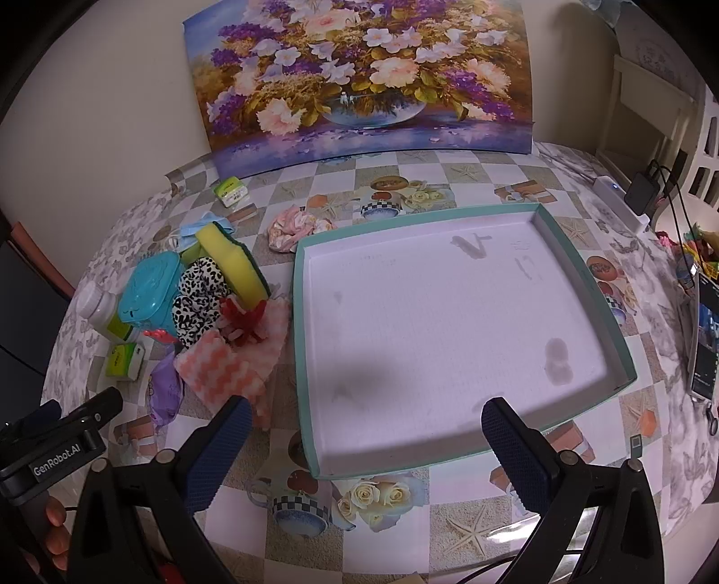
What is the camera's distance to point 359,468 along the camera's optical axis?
0.623 ft

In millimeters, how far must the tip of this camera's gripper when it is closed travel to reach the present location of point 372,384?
95

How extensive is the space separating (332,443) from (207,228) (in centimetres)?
24.7

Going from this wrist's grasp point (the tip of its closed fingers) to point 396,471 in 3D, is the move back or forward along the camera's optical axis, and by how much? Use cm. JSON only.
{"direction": "forward", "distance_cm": 3.8}

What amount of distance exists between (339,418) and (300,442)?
1.56 inches

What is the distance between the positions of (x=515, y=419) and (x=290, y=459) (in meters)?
0.185

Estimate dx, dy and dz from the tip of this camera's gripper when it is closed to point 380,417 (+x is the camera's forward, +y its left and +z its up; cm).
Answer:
(7.9, -1.2, -4.3)

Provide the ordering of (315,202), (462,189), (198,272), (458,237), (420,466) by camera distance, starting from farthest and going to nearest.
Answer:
(315,202), (462,189), (458,237), (198,272), (420,466)

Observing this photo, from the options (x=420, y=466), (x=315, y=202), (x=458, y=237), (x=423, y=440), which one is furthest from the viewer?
(x=315, y=202)

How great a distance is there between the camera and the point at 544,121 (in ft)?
1.212

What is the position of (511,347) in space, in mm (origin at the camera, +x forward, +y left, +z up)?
(217, -129, -27)

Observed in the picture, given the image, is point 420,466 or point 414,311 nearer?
point 420,466

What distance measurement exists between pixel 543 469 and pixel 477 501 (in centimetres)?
15.0

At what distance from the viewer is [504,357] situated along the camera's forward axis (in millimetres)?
214

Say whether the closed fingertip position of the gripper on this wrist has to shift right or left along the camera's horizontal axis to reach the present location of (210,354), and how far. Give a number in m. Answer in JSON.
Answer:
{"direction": "left", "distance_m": 0.123}

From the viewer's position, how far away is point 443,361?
0.727ft

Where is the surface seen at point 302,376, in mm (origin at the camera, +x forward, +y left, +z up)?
(210, 48, -47)

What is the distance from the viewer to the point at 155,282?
0.693 ft

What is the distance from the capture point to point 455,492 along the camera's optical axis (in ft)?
0.561

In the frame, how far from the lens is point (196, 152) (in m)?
0.470

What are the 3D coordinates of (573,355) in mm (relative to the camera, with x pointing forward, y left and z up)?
(202, -195, -36)

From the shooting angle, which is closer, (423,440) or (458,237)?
(423,440)

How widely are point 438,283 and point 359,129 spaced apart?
311 mm

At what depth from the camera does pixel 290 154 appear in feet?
1.350

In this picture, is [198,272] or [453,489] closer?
[453,489]

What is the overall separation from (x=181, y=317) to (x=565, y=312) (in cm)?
37.8

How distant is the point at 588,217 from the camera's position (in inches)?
11.16
